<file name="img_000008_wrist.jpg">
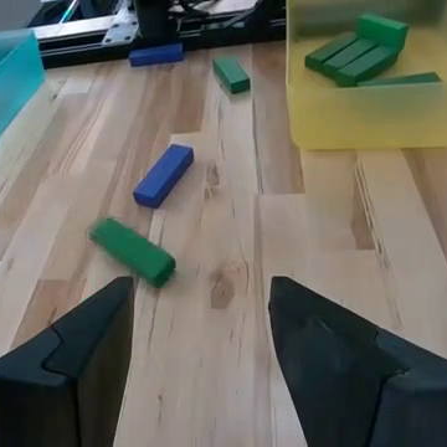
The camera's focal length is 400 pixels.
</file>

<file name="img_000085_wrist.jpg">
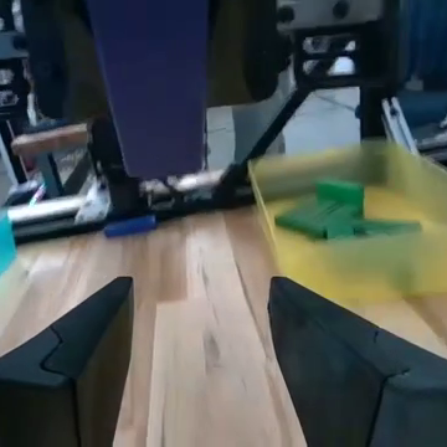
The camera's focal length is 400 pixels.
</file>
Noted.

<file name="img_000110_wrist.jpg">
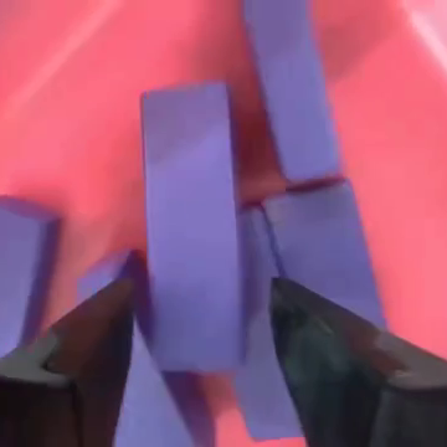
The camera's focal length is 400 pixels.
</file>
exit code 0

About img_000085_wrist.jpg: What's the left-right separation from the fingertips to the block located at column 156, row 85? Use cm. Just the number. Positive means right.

-1.3

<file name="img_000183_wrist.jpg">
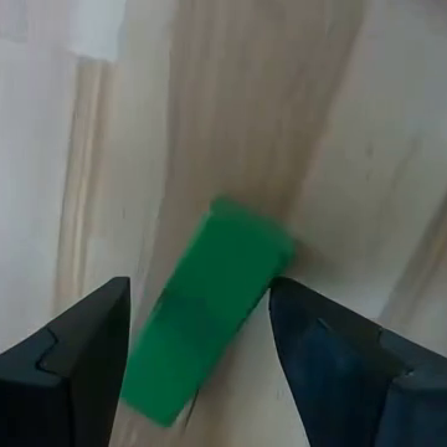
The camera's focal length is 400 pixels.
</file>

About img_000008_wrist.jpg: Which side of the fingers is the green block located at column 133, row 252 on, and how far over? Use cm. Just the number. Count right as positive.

-3.9

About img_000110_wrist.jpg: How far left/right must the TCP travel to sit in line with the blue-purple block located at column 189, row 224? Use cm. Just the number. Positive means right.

-0.5

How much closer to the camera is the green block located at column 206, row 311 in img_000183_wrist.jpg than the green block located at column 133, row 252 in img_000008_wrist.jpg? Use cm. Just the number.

20.7

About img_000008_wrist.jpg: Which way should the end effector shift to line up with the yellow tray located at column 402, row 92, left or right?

right

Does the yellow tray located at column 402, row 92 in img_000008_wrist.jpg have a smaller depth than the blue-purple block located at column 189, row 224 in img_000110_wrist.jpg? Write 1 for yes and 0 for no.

0

